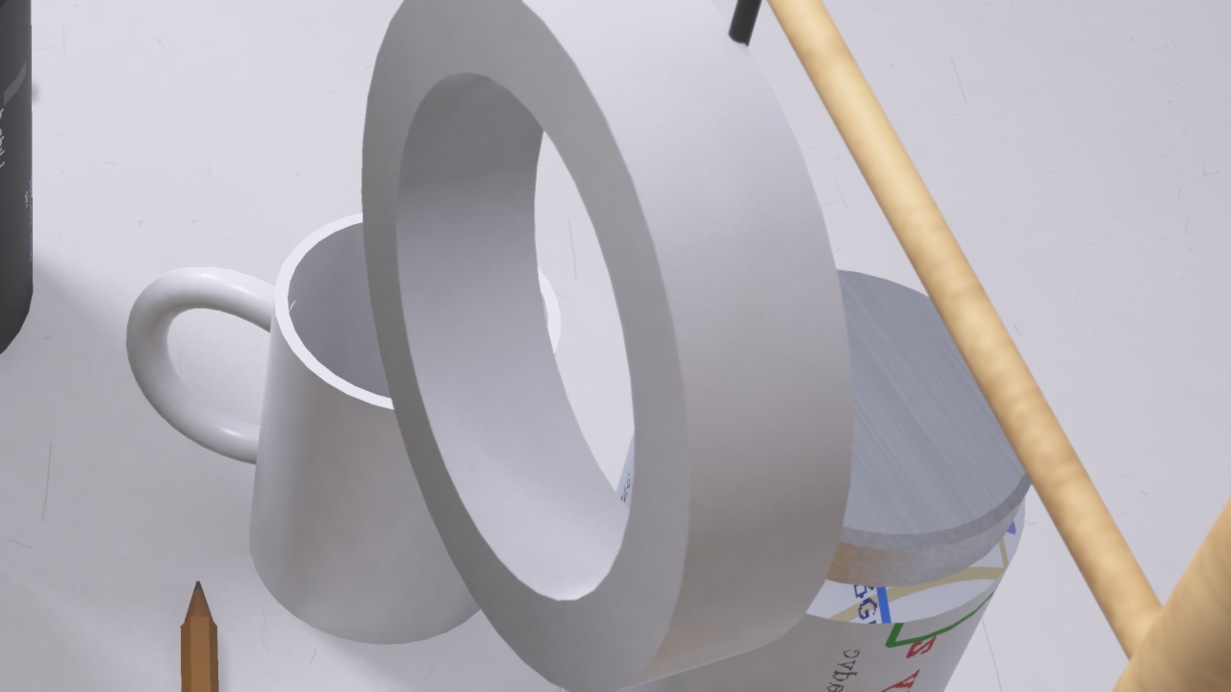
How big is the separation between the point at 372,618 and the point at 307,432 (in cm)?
5.9

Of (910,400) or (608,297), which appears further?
(608,297)

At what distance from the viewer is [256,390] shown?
1.867 ft

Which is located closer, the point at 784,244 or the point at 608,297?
the point at 784,244

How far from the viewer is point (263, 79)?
0.659m

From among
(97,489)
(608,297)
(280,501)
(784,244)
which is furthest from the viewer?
(608,297)

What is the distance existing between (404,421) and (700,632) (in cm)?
8.4

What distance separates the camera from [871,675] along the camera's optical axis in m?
0.405

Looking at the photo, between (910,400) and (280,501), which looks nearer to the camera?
(910,400)

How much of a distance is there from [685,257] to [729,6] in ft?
1.606

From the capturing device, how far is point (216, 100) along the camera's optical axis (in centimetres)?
64.8

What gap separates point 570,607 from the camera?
299 mm

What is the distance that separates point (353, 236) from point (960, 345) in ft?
0.921

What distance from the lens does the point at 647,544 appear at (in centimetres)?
27.3

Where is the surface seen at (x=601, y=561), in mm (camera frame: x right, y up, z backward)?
(-2, -32, -318)

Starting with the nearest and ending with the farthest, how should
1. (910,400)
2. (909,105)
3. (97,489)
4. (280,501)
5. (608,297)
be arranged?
(910,400), (280,501), (97,489), (608,297), (909,105)

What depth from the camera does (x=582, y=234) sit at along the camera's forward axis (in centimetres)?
63.7

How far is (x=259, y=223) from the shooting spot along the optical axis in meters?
0.614

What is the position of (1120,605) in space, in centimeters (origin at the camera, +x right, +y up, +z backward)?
(5.3, -2.7, -22.5)

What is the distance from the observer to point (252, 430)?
526 millimetres

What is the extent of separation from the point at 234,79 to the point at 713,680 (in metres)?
0.315

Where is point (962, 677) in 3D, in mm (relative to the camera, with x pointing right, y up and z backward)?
(89, -85, -547)
